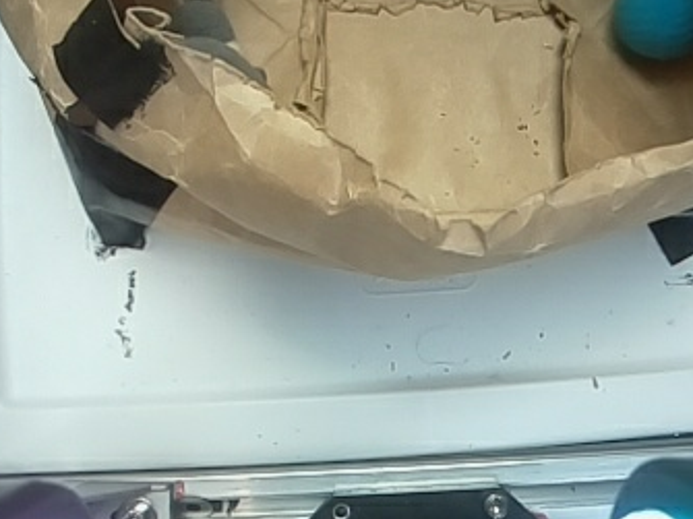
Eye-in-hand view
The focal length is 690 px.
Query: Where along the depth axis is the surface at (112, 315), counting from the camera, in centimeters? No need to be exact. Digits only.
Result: 28
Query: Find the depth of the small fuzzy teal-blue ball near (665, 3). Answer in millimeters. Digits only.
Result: 255
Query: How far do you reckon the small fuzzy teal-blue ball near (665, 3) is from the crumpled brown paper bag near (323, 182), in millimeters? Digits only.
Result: 172
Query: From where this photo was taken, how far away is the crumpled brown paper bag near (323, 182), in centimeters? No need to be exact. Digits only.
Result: 17
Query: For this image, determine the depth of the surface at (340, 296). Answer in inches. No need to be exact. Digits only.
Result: 11
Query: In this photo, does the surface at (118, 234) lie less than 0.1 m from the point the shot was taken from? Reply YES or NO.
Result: NO
